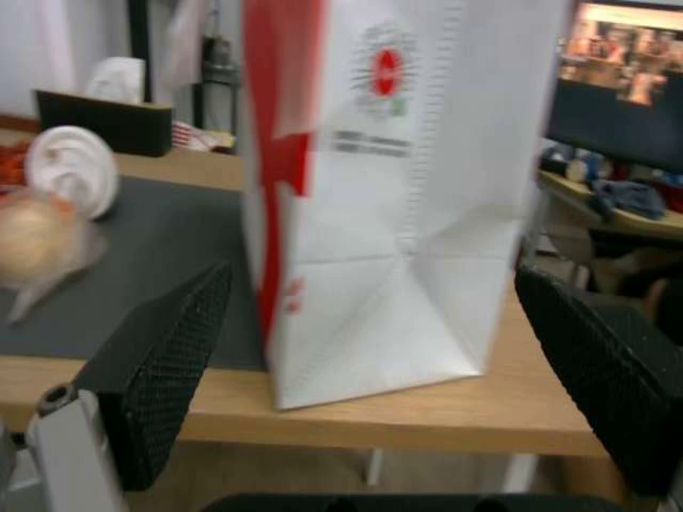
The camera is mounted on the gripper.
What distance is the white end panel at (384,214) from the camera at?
~8.9 inches
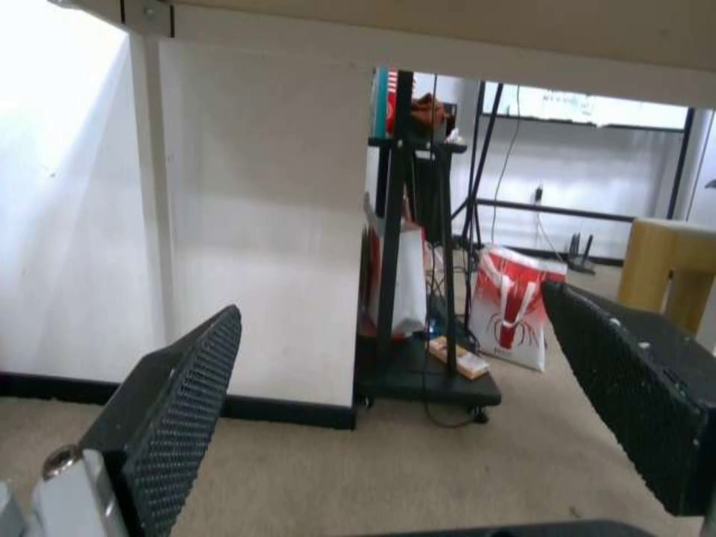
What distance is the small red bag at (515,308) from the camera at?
~50.6 inches
